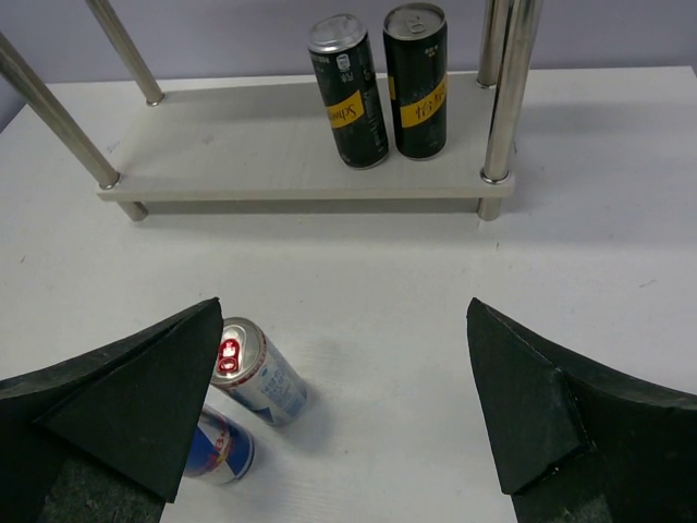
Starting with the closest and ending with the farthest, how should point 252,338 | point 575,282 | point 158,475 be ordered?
point 158,475
point 252,338
point 575,282

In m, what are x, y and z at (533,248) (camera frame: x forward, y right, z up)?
(0.468, 0.193, 0.011)

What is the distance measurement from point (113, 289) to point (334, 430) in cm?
32.7

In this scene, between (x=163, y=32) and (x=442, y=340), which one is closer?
(x=442, y=340)

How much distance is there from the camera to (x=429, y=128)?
1.426 ft

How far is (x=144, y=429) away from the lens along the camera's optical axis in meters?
0.098

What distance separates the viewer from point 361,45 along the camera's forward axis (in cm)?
36.8

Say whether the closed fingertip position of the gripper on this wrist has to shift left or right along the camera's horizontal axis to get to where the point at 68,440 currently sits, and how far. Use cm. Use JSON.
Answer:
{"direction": "left", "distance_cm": 4.4}

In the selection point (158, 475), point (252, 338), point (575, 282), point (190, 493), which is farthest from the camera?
point (575, 282)

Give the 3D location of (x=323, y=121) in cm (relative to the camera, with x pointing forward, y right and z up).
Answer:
(53.3, -4.2, 17.2)

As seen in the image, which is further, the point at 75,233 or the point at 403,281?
the point at 75,233

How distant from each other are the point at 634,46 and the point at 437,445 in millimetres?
594

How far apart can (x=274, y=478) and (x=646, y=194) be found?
0.497 meters

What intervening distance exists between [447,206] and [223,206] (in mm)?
290

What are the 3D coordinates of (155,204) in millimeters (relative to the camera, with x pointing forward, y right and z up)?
(588, -279, 76)

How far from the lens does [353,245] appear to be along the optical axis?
1.654ft

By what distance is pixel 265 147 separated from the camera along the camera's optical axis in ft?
1.714

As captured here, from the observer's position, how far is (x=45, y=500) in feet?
0.232

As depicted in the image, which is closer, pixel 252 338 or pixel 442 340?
pixel 252 338

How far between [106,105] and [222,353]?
2.139 ft

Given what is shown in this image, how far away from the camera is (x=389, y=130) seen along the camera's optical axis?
504 millimetres

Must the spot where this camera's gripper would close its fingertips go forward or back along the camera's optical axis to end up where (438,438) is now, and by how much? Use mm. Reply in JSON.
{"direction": "forward", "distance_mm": 228}

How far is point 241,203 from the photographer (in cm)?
56.7

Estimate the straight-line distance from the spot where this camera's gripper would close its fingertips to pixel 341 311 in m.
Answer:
0.312

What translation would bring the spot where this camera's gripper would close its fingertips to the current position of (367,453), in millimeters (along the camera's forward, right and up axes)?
(230, 14, -154)

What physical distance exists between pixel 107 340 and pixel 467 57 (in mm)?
616

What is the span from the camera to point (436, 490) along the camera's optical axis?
35.6 cm
